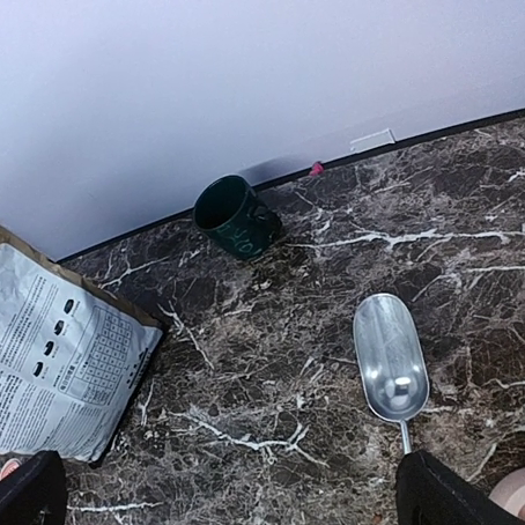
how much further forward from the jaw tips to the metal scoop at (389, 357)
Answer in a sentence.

It's 7.8 in.

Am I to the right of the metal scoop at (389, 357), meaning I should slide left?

No

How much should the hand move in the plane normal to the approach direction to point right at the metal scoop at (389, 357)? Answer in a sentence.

It's 5.4 in to the right and 4.4 in down in the gripper's frame.

